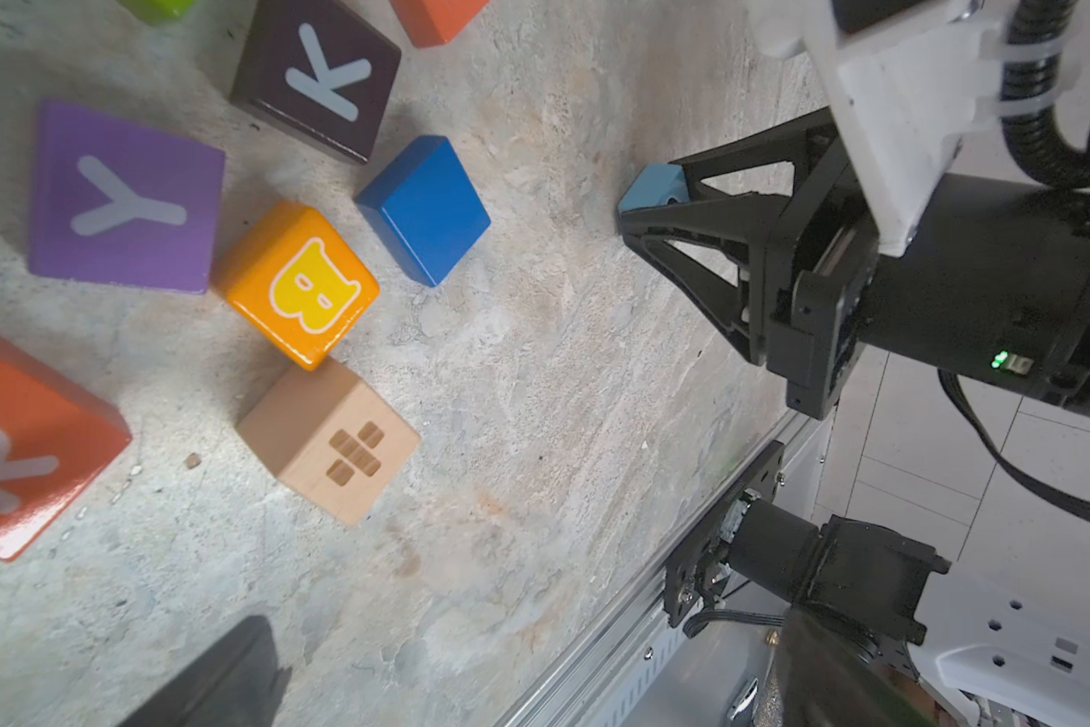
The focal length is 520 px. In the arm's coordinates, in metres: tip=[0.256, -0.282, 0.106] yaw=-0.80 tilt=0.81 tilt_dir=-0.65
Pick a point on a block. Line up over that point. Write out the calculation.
Block: pixel (128, 183)
Where the gripper would land: (353, 480)
Gap right in the picture: about -0.031 m
Gap up in the picture: about 0.072 m
Picture right, in the arm's axes = (cos(yaw), sin(yaw)) = (cos(-0.80), sin(-0.80)) = (0.697, -0.717)
Picture up, in the arm's axes = (-sin(yaw), cos(yaw)) = (0.717, 0.697)
Move = gap right * picture right + gap up * picture up = -0.031 * (0.697, -0.717) + 0.072 * (0.717, 0.697) = (0.030, 0.072) m
Target = tip + move = (0.256, -0.282) + (0.030, 0.072) = (0.286, -0.210) m
Distance to move = sqrt(0.030^2 + 0.072^2) = 0.078 m
Lined up already (within 0.02 m)? 0.078 >= 0.02, so no
